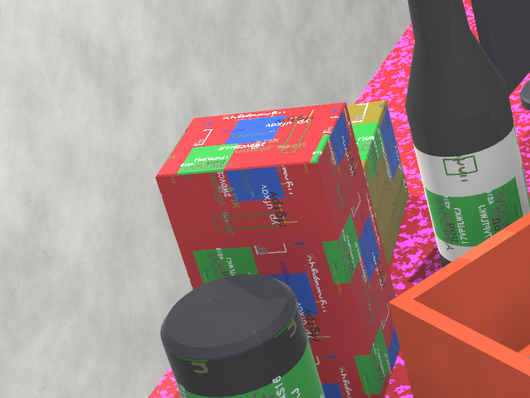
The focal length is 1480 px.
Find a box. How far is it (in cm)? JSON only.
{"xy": [291, 230], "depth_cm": 81.2}
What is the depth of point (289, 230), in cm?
81.2
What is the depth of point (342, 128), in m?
0.83
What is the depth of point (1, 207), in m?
1.16
